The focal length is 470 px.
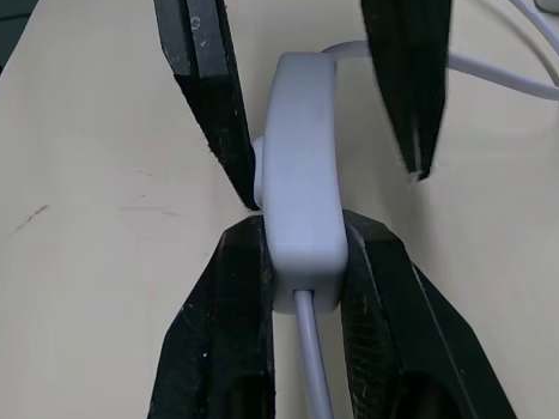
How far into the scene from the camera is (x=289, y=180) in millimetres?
85

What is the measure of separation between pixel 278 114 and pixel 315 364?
47 millimetres

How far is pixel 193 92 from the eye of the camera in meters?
0.102

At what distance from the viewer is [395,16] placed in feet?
0.359

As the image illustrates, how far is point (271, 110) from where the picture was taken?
0.309 feet

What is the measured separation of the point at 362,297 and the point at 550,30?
0.733 ft

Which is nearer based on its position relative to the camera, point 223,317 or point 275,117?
point 223,317

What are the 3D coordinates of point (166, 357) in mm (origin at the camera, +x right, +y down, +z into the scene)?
(-15, 20, 63)

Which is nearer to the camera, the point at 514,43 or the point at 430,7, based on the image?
the point at 430,7

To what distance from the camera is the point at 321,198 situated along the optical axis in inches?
3.25

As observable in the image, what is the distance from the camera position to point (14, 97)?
0.211 metres

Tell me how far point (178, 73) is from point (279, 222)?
44 mm

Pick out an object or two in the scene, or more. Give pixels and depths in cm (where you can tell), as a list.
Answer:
- cord [319,401]
- switch [299,180]: 8.5 cm

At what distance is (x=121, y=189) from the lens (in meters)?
0.185

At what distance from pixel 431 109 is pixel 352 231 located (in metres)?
0.043

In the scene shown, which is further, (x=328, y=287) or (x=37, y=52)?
(x=37, y=52)

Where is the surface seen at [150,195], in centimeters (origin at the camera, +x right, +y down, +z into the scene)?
(-5.1, -0.5, 18.4)

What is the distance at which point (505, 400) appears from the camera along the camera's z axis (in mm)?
61
